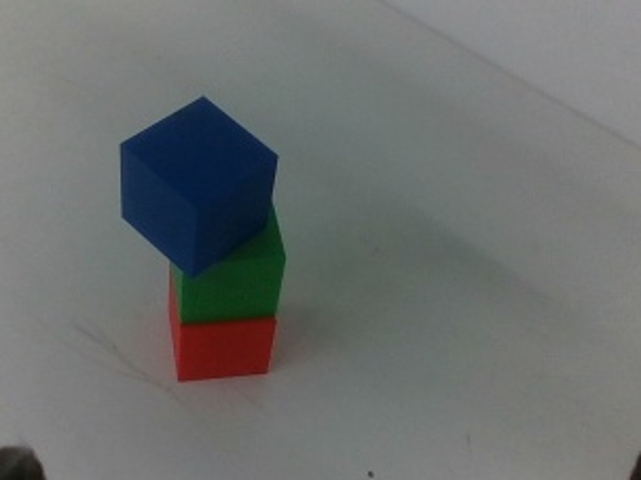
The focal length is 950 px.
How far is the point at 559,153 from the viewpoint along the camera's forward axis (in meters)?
0.687

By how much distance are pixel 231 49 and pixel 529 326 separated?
29.3cm

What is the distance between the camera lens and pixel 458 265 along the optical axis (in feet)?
1.975

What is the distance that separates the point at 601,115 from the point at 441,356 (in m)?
0.262

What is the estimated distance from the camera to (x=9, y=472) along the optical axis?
10.3 cm

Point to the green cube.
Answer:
(235, 275)

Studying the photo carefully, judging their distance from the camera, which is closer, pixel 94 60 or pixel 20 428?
pixel 20 428

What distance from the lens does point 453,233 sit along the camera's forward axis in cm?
61.8

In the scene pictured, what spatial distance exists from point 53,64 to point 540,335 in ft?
1.208

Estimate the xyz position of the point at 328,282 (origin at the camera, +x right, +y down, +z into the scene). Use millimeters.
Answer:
(5, 25, 574)

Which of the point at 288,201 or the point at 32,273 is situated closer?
the point at 32,273

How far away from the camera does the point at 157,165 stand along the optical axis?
41.7 cm

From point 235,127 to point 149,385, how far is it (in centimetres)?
15.4

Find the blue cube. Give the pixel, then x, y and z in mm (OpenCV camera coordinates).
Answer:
(199, 180), at (-53, -26, 417)

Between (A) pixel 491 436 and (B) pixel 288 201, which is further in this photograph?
(B) pixel 288 201

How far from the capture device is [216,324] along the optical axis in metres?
0.485

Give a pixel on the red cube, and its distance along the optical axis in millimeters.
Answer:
(225, 343), 497 millimeters

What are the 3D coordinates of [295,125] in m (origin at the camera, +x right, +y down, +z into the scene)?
(-0.018, -0.078, 0.656)

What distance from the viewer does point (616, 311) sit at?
60.1 centimetres

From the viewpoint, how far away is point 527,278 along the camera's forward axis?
605 millimetres
